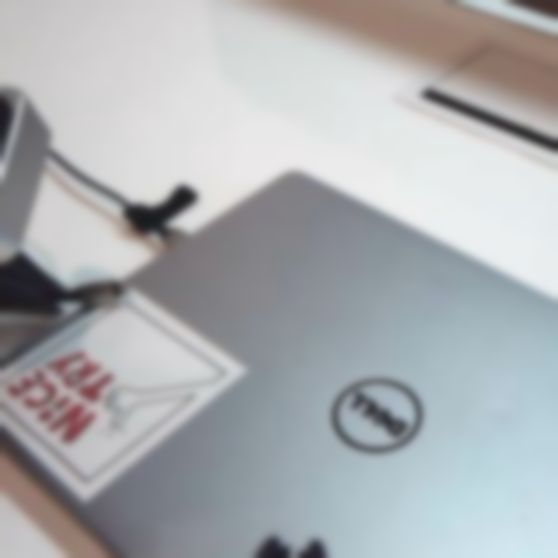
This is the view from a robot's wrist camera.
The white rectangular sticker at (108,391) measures 4 in across.
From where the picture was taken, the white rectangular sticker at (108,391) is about 16 in away.
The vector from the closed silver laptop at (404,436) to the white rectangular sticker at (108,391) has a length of 5 in.
